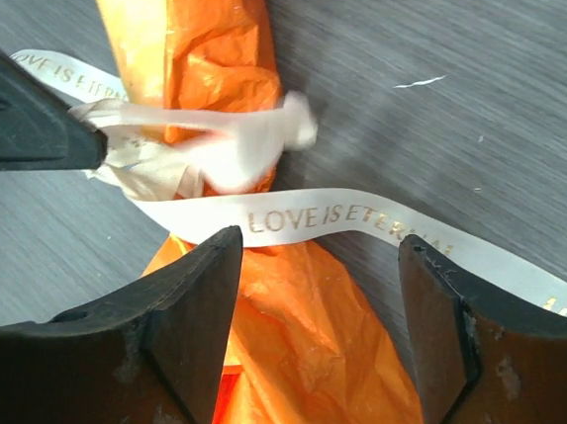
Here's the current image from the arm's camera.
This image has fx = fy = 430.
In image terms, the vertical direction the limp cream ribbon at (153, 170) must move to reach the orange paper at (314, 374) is down.
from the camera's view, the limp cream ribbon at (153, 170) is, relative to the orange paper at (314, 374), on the left.
